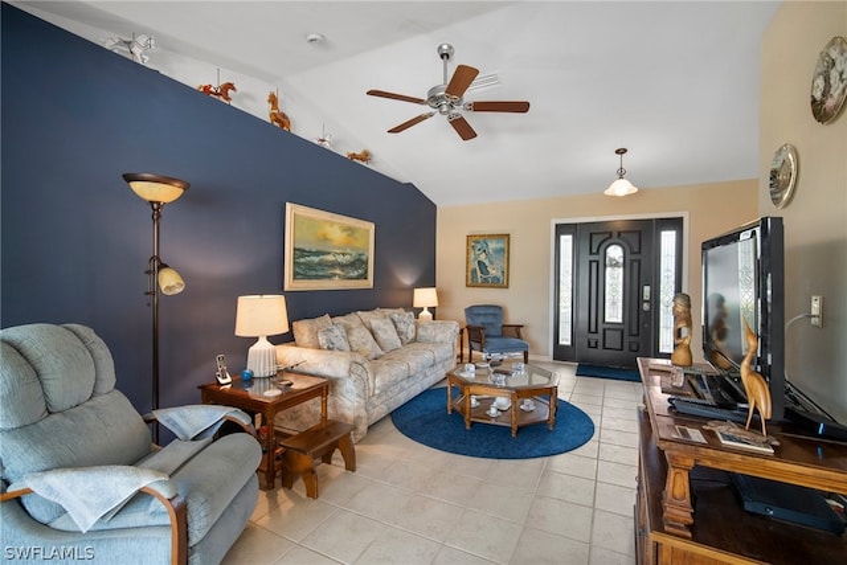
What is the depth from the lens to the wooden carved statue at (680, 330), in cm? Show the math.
Opposite edges: (681, 292), (681, 367)
Real span across the line of sight ≈ 38.7 cm
Span in pixels = 367 - 292 = 75 px
Focal length ≈ 360 px
Distance = focal length * real span / span in pixels = 360 * 38.7 / 75 = 185.8 cm
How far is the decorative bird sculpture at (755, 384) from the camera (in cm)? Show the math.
Opposite edges: (751, 327), (762, 433)
Real span across the line of sight ≈ 32.4 cm
Span in pixels = sqrt((762 - 751)^2 + (433 - 327)^2) = 107 px
Distance = focal length * real span / span in pixels = 360 * 32.4 / 107 = 109.0 cm
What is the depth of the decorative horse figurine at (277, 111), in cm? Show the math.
Opposite edges: (269, 92), (289, 131)
Real span across the line of sight ≈ 40.9 cm
Span in pixels = sqrt((289 - 269)^2 + (131 - 92)^2) = 44 px
Distance = focal length * real span / span in pixels = 360 * 40.9 / 44 = 334.6 cm
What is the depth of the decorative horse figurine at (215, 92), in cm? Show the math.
Opposite edges: (197, 87), (231, 99)
Real span across the line of sight ≈ 28.9 cm
Span in pixels = sqrt((231 - 197)^2 + (99 - 87)^2) = 36 px
Distance = focal length * real span / span in pixels = 360 * 28.9 / 36 = 289.0 cm
